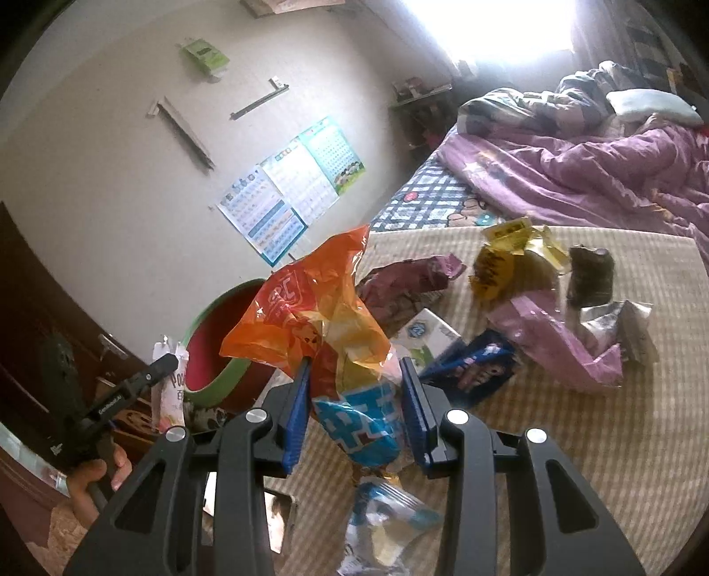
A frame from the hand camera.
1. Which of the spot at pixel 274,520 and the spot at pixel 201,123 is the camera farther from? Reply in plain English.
Ranking the spot at pixel 274,520 and the spot at pixel 201,123 by depth, the farther comes out as the spot at pixel 201,123.
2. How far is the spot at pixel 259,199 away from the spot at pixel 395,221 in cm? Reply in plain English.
distance from the spot at pixel 259,199 to the spot at pixel 395,221 is roughly 95.9 cm
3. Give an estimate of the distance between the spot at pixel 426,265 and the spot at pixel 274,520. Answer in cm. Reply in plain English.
From the spot at pixel 426,265 to the spot at pixel 274,520 it is 30.9 cm.
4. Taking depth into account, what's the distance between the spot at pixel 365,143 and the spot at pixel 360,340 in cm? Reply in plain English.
The estimated distance from the spot at pixel 360,340 to the spot at pixel 365,143 is 241.3 cm.
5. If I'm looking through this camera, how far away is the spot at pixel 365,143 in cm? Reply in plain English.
From where the picture was taken, the spot at pixel 365,143 is about 209.8 cm away.
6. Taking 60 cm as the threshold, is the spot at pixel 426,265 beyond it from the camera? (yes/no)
No
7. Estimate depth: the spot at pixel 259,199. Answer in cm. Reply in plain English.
From where the picture was taken, the spot at pixel 259,199 is about 157.3 cm away.
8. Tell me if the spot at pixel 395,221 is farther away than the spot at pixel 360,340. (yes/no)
Yes
